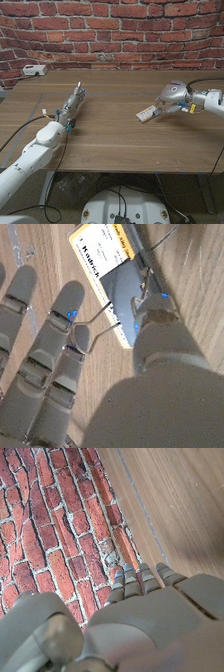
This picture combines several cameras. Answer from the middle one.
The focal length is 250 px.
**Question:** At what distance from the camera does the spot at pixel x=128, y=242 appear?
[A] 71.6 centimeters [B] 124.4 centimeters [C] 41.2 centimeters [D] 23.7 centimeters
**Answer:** D

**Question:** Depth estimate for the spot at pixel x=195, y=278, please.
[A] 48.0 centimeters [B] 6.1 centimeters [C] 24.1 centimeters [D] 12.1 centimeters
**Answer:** C

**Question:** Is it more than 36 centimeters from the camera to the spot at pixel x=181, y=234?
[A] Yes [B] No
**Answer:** B

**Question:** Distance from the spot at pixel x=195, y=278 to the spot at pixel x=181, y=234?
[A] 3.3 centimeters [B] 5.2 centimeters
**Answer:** A

